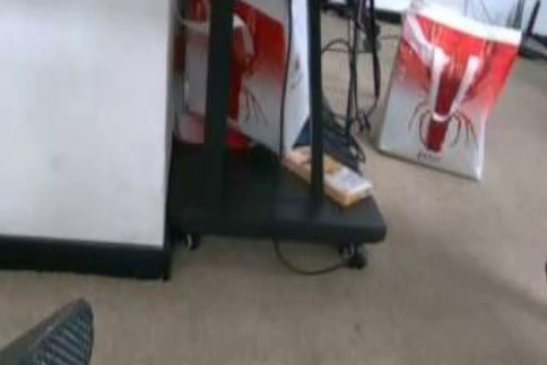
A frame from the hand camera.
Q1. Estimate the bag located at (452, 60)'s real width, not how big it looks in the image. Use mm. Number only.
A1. 265

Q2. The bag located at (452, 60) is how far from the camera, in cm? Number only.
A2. 138.9

